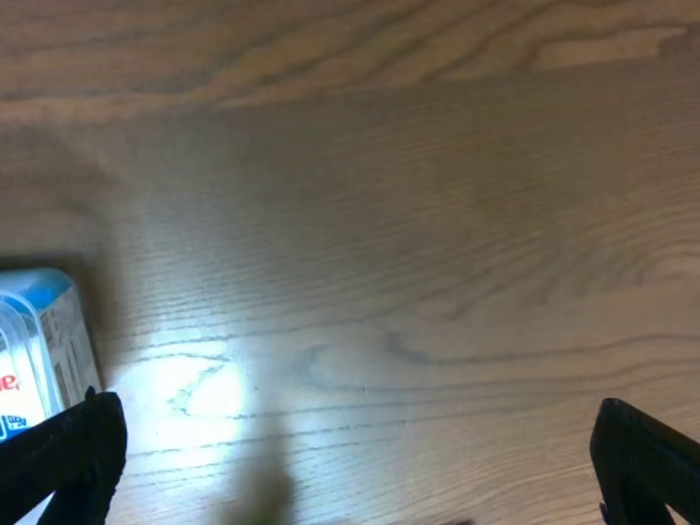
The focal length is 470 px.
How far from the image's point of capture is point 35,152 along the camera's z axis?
0.303 meters

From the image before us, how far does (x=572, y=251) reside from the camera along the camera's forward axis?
14.64 inches

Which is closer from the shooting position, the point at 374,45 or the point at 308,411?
the point at 374,45

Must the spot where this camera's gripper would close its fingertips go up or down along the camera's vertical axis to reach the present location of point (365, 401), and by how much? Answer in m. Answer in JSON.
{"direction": "down", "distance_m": 0.078}

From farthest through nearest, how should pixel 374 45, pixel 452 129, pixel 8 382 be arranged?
1. pixel 452 129
2. pixel 374 45
3. pixel 8 382

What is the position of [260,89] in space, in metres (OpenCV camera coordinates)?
(-0.059, -0.114, 0.311)

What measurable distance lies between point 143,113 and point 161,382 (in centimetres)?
19.2

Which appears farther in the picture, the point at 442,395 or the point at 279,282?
the point at 442,395

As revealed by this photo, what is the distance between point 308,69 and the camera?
1.023 feet

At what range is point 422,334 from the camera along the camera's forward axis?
373 mm

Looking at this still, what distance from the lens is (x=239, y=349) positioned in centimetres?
35.5

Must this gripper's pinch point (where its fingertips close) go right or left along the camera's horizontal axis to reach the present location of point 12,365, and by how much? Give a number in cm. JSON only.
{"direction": "left", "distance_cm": 19.3}

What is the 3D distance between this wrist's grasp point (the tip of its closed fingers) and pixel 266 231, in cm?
25.4

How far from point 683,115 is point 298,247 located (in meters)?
0.311

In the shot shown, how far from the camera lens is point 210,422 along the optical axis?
1.206ft

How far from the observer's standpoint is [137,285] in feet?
1.093

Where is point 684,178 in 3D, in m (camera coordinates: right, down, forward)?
(0.267, -0.067, 0.369)

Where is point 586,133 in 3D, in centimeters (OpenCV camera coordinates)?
(17.7, -9.7, 34.9)

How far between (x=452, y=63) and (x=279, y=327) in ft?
0.739

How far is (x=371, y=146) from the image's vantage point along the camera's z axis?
1.083 ft

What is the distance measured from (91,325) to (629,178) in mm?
417

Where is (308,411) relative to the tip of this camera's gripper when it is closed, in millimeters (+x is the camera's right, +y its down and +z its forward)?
(-34, 84, 282)

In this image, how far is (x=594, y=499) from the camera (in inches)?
17.42

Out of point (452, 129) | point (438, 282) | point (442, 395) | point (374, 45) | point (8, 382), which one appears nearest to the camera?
point (8, 382)

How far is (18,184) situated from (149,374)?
15.5 centimetres

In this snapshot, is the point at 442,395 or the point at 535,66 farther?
the point at 442,395

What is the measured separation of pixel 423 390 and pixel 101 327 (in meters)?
0.249
